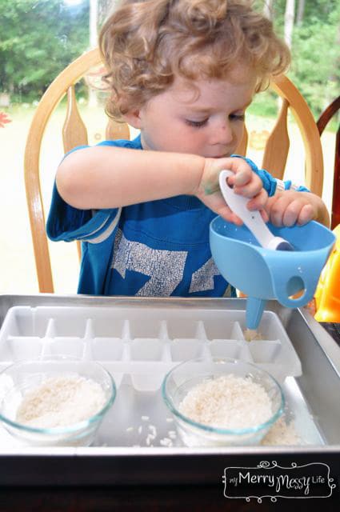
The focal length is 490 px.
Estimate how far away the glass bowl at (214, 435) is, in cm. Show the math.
Edges: (163, 400), (283, 400)
True size ~ 14.2 cm
Size in pixels = 283 - 163 = 120 px
Depth = focal length * true size / size in pixels = 490 * 14.2 / 120 = 58.0 cm
